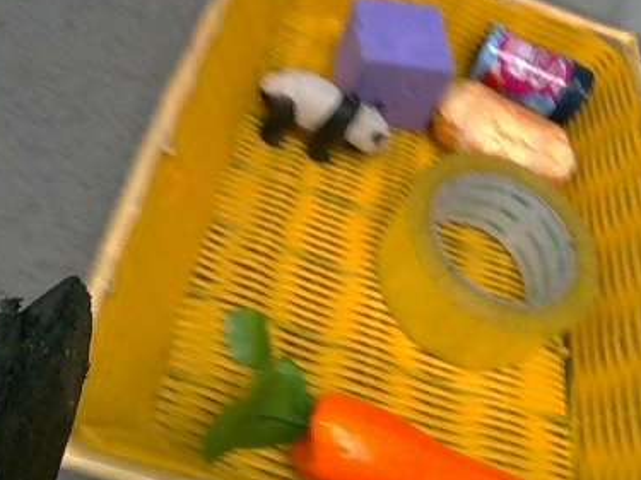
the tape near column 470, row 327 grasp width: 120 millimetres
the yellow tray near column 228, row 221 depth: 375 millimetres
